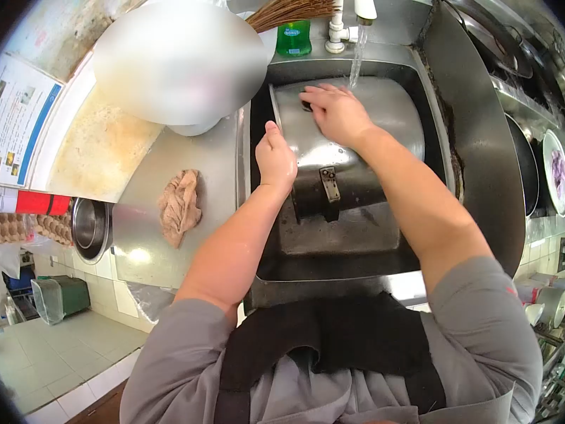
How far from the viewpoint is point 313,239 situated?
2.345 ft

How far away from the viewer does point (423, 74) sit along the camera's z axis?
1.264 feet

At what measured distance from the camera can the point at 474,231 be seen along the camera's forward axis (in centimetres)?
18.4

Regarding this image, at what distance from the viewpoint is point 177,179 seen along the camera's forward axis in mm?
431

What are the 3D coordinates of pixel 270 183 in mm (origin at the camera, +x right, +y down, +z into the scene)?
(-19, -45, 344)

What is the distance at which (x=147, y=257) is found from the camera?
0.44 metres

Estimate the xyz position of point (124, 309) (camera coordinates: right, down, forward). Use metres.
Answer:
(-1.372, 0.825, 1.358)

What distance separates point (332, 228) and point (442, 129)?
0.46 m

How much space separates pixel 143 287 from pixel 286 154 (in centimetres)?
96.0

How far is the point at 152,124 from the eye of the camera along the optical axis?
42.6cm

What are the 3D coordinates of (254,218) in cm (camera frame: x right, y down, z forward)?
(-4.3, 0.9, 32.9)

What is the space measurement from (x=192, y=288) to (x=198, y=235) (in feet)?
0.60

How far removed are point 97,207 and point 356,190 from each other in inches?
30.64

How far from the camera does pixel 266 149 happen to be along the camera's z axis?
345 millimetres

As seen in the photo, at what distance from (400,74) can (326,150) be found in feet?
1.10

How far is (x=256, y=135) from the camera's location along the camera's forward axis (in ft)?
1.47

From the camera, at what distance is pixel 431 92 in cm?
38.0

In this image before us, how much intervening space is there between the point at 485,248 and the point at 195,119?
1.771ft
